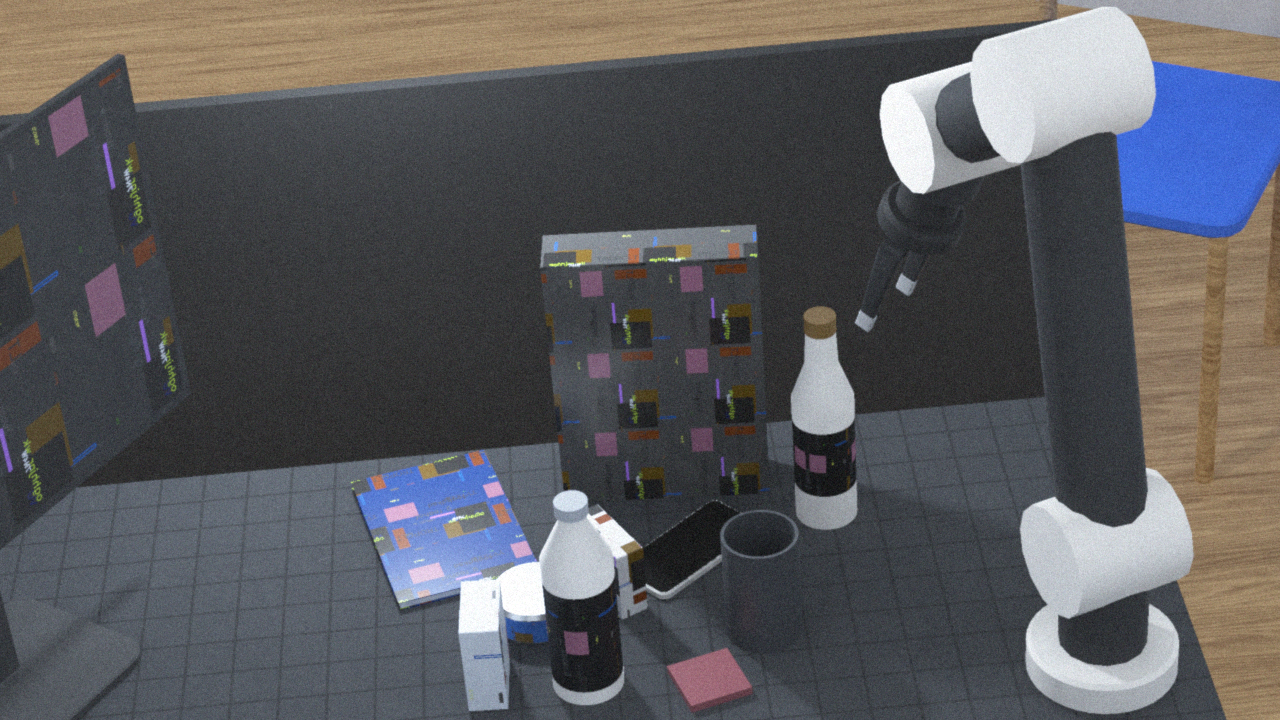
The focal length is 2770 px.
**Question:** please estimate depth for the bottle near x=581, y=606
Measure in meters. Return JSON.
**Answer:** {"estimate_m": 2.44}

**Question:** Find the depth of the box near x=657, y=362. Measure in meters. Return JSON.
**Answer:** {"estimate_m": 2.65}

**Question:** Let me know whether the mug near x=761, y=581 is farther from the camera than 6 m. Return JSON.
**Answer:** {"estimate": false}

